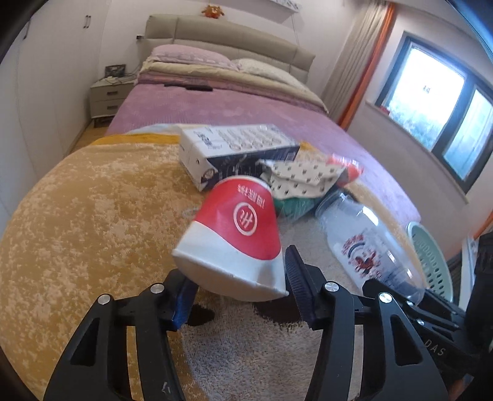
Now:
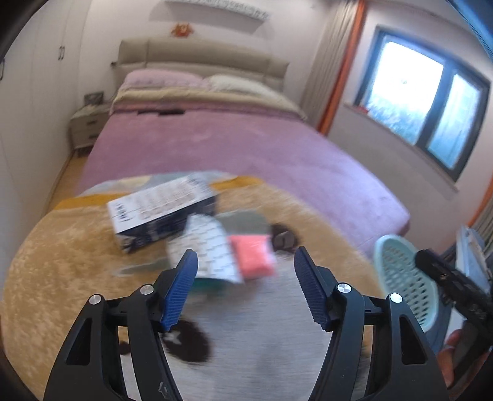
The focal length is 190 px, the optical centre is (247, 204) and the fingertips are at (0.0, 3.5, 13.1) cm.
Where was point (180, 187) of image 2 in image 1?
[262, 131]
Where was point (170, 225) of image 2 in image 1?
[251, 167]
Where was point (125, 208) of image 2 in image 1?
[208, 137]
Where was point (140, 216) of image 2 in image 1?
[228, 147]
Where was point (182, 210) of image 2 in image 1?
[270, 151]
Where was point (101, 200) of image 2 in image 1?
[155, 138]
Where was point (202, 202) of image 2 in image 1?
[287, 148]
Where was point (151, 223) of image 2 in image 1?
[242, 156]
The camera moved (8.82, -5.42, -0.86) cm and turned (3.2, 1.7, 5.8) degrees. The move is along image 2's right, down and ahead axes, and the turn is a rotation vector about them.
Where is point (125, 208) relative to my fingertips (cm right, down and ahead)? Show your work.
Same point in image 1: (208, 137)
Lens distortion: too large to triangulate
Estimated depth ≈ 18.3 cm
Right of the camera ≈ -13.7 cm
Down from the camera ≈ 0.4 cm
Offset = (right, down, depth) − fingertips = (-13.7, 0.4, 18.3) − (0.0, 3.5, 13.1) = (-13.7, -3.1, 5.2) cm
Between the fingers? no
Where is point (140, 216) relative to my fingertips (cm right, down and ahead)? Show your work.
Same point in image 1: (228, 147)
Lens distortion: too large to triangulate
Estimated depth ≈ 18.2 cm
Right of the camera ≈ -11.5 cm
Down from the camera ≈ 1.3 cm
Offset = (right, down, depth) − fingertips = (-11.5, 1.3, 18.2) − (0.0, 3.5, 13.1) = (-11.5, -2.2, 5.1) cm
Between the fingers? no
